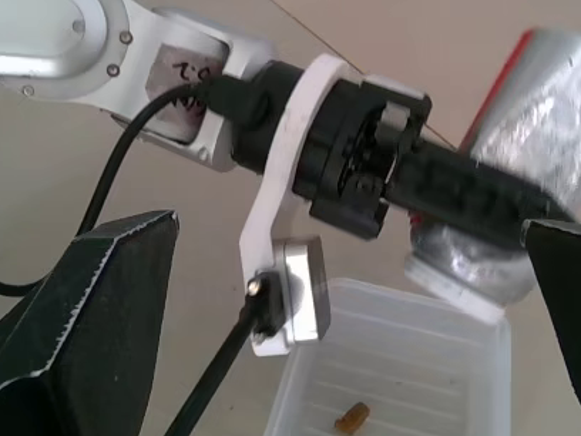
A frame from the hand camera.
the surface at [227, 143] camera depth: 21cm.
the surface at [325, 392] depth value: 28cm.
farther target (the surface at [257, 335], the box at [456, 336]): The box at [456, 336].
farther from lens, the surface at [504, 118] or the surface at [459, 411]: The surface at [459, 411].
range to the surface at [415, 130]: 19cm.
Euclidean the surface at [325, 392]–the box at [456, 336]: 7cm.
range to the surface at [261, 53]: 21cm.
the surface at [459, 411] to the surface at [504, 118] straight line: 15cm.
